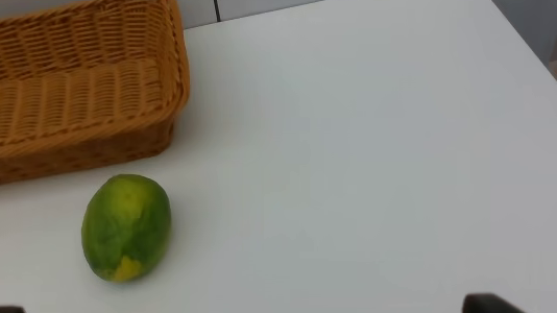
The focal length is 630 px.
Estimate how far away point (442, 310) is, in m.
0.416
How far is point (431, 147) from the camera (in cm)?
51.5
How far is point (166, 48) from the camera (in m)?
0.600
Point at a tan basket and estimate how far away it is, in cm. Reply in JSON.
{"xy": [37, 155], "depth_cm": 52.1}
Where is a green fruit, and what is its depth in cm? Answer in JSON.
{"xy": [127, 226], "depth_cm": 43.6}
